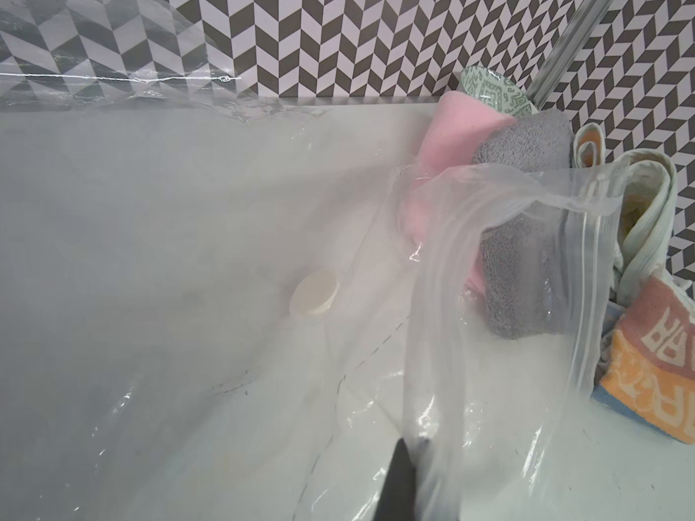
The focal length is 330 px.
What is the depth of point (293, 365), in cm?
26.9
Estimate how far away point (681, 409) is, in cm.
32.1
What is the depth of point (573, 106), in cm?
67.0
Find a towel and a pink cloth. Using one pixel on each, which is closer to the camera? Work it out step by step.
Towel: pixel (664, 337), depth ≈ 32.4 cm
Pink cloth: pixel (464, 122), depth ≈ 39.0 cm
Comparison: 32.4 < 39.0
Answer: towel
